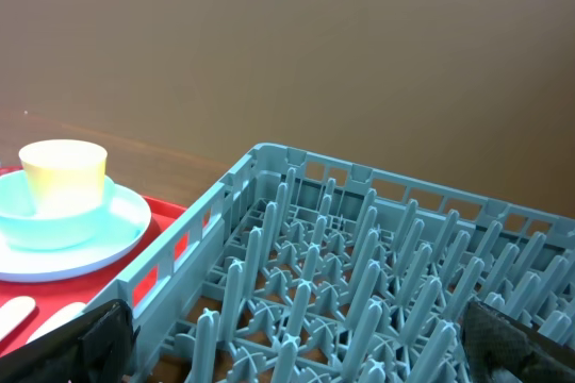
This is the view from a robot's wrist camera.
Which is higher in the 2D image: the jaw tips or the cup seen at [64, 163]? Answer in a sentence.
In the 2D image, the cup seen at [64, 163] appears higher than the jaw tips.
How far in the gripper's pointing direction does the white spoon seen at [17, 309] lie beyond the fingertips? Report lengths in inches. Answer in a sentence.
To be level with the white spoon seen at [17, 309], the gripper must still advance 5.5 inches.
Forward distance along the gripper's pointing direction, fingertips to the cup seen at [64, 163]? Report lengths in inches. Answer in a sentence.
Along the gripper's pointing direction, the cup seen at [64, 163] lies ahead of the fingertips by 10.2 inches.
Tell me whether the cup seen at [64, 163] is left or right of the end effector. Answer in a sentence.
With respect to the fingers, the cup seen at [64, 163] is located on the left.
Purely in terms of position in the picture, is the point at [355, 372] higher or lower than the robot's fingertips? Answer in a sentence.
In the picture, the point at [355, 372] appears lower than the robot's fingertips.
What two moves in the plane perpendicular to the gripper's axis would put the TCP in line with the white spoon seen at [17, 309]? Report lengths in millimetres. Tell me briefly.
Go 227 millimetres to the left and 132 millimetres down.
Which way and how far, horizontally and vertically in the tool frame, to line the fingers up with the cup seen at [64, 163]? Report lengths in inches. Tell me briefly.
Go 9.5 inches to the left and 2.0 inches down.
